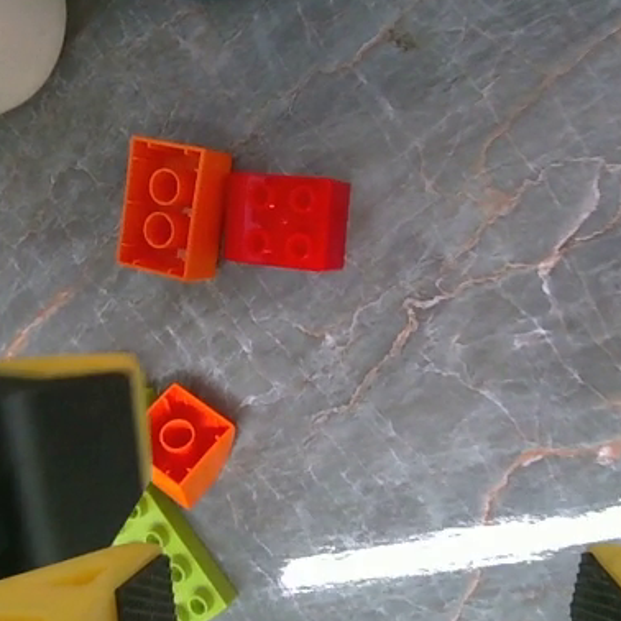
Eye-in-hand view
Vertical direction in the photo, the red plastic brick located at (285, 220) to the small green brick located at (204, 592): down.
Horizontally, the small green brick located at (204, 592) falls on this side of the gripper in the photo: left
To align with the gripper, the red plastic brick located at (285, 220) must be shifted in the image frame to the right.
